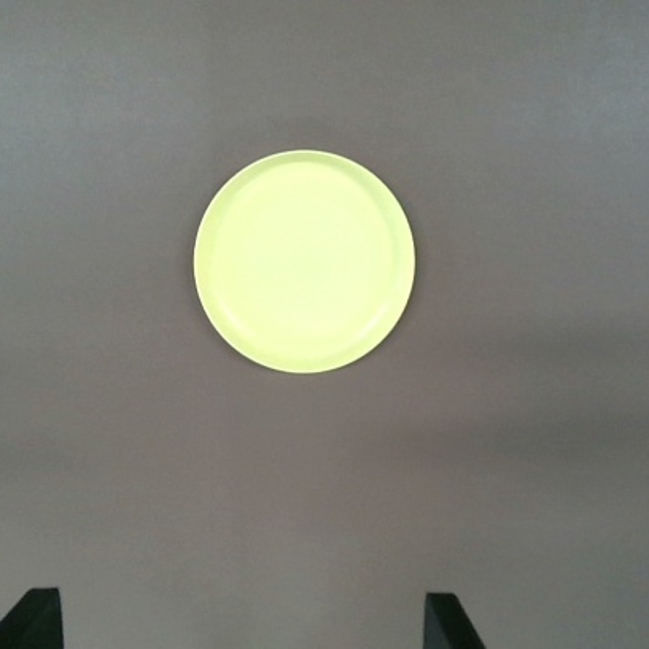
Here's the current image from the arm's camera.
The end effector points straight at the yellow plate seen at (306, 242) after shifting 1.1 inches right and 5.4 inches up.
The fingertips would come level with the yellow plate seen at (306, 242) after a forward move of 14.7 inches.
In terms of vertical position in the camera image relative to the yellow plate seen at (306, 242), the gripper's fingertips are further down.
